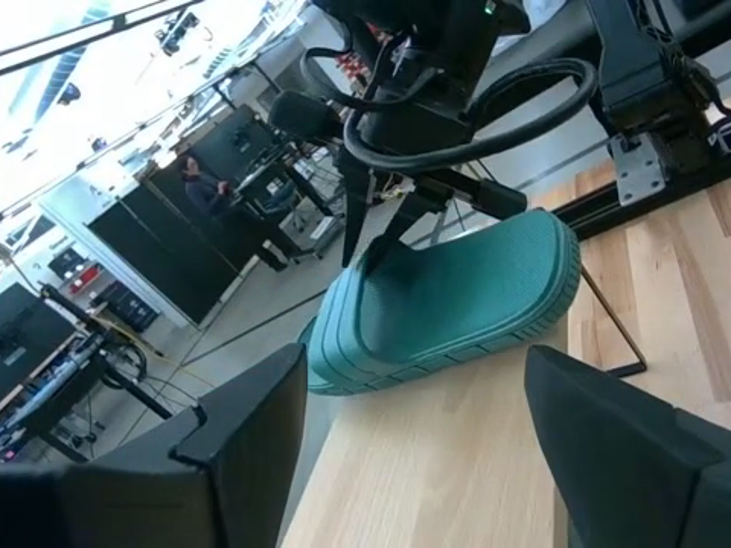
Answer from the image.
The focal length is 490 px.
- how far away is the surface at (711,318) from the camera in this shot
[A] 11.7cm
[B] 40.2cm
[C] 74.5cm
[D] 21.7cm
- B
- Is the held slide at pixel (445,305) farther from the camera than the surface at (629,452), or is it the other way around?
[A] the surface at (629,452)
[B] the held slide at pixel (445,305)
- B
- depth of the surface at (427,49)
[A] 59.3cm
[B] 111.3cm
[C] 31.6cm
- C
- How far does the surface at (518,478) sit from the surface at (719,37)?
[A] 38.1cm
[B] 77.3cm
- B
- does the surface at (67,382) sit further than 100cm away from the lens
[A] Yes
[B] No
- A
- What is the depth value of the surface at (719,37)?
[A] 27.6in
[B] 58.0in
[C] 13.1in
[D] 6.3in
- A
